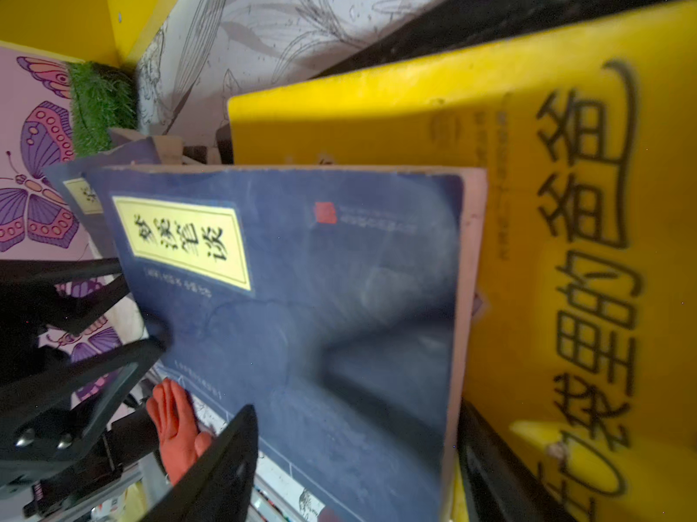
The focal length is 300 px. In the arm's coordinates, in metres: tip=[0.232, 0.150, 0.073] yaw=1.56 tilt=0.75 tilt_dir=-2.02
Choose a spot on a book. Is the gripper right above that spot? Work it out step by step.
Book: at (302, 274)
Spot straight below the gripper: (356, 417)
Offset right in the image ≈ -0.014 m
Offset up in the image ≈ 0.044 m
Image right, in the arm's axes = (cos(yaw), sin(yaw)) = (cos(1.56), sin(1.56)) = (0.011, 1.000)
Image up, in the arm's axes = (-sin(yaw), cos(yaw)) = (-1.000, 0.011)
Move = offset right * image right + offset up * image up = -0.014 * (0.011, 1.000) + 0.044 * (-1.000, 0.011) = (-0.044, -0.014) m
Target = tip + move = (0.232, 0.150) + (-0.044, -0.014) = (0.188, 0.136) m
Length of the move = sqrt((-0.044)^2 + (-0.014)^2) = 0.046 m
Lined up (within 0.02 m)? 0.046 >= 0.02, so no
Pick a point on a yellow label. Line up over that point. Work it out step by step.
Yellow label: at (186, 236)
Spot straight below the gripper: (356, 417)
Offset right in the image ≈ -0.078 m
Offset up in the image ≈ 0.051 m
Image right, in the arm's axes = (cos(yaw), sin(yaw)) = (cos(1.56), sin(1.56)) = (0.011, 1.000)
Image up, in the arm's axes = (-sin(yaw), cos(yaw)) = (-1.000, 0.011)
Move = offset right * image right + offset up * image up = -0.078 * (0.011, 1.000) + 0.051 * (-1.000, 0.011) = (-0.052, -0.077) m
Target = tip + move = (0.232, 0.150) + (-0.052, -0.077) = (0.180, 0.073) m
Length of the move = sqrt((-0.052)^2 + (-0.077)^2) = 0.093 m
Lined up before moving (within 0.02 m)? 0.093 >= 0.02, so no
